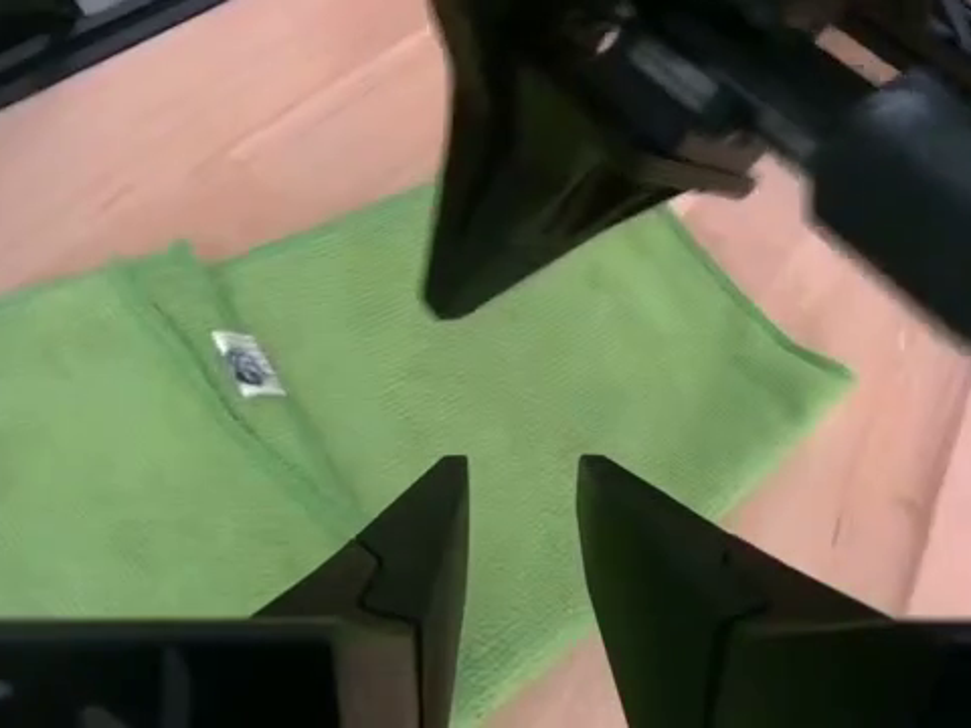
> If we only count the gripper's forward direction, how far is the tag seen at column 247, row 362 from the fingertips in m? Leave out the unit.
0.085
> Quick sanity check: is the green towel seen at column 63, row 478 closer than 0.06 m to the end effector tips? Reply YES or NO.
NO
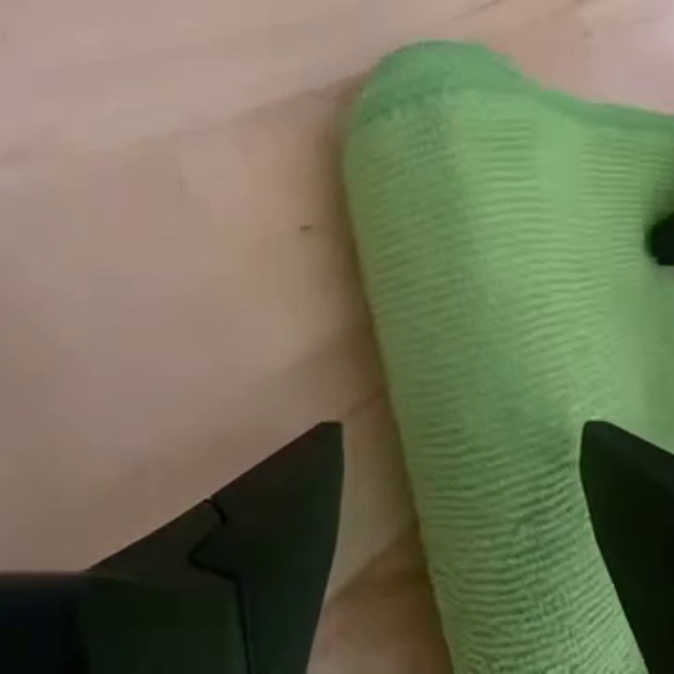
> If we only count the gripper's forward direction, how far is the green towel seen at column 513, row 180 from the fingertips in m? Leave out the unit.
0.031
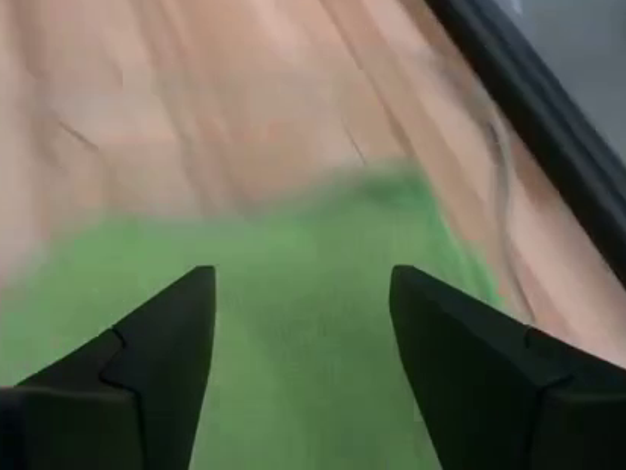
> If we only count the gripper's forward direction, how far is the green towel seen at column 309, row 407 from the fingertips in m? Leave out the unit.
0.062
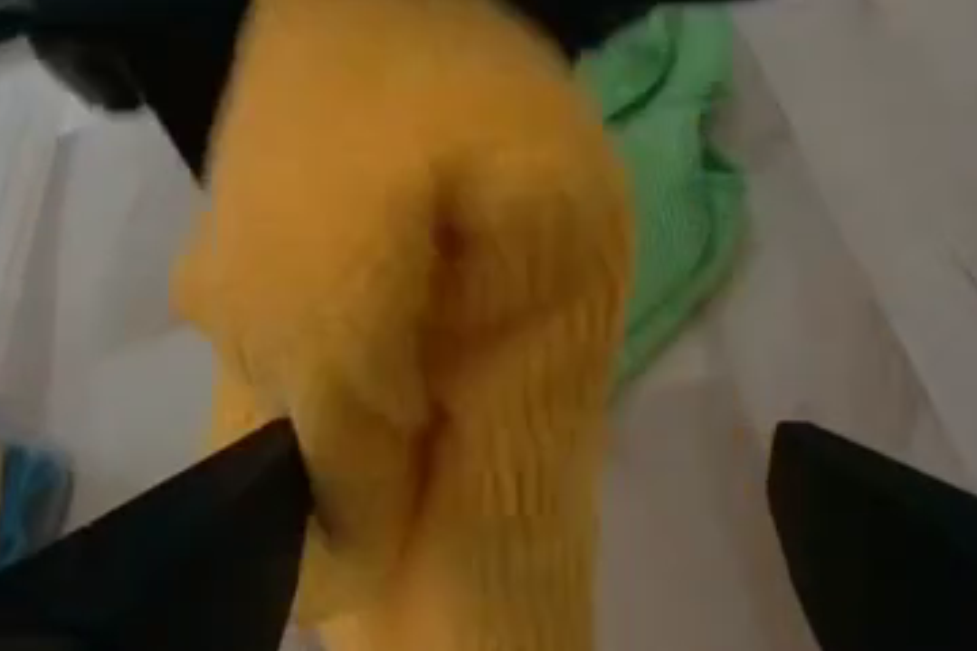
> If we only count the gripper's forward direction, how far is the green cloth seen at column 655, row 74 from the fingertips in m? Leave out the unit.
0.217
